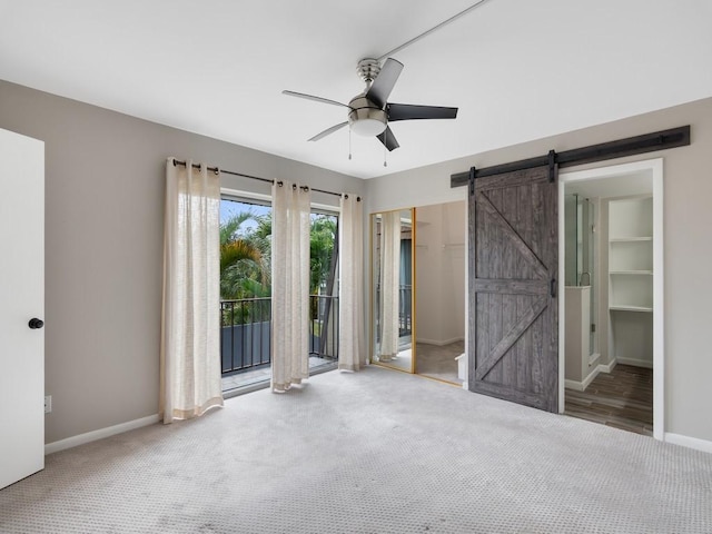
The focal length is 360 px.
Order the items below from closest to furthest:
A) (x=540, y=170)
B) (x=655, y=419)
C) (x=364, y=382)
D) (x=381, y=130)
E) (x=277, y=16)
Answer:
(x=277, y=16) → (x=381, y=130) → (x=655, y=419) → (x=540, y=170) → (x=364, y=382)

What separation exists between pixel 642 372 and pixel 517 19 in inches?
186

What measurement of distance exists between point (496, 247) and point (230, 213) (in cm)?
303

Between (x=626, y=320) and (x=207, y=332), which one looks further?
(x=626, y=320)

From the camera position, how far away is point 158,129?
3.14 m

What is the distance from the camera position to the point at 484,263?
384 cm

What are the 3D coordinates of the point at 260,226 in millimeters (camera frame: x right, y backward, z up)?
(-1217, -4645, 520)

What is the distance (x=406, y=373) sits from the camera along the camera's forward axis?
4.61 m

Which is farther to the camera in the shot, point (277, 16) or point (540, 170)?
point (540, 170)

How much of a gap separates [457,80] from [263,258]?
3.25m

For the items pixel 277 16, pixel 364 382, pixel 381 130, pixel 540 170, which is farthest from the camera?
pixel 364 382

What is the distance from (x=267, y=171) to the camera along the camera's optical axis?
3.96 meters

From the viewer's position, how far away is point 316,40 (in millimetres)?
1991

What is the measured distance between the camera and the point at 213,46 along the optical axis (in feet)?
6.75

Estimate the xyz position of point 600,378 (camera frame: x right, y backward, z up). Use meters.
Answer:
(2.95, -4.39, -1.35)

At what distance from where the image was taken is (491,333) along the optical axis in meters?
3.77

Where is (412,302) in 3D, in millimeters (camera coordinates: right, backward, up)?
(736, -4758, -459)

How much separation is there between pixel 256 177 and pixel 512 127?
8.30 ft

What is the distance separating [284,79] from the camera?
7.93ft

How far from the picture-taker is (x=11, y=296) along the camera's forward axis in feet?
7.27

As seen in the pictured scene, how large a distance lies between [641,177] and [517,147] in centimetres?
142

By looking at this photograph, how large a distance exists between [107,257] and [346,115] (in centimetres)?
223
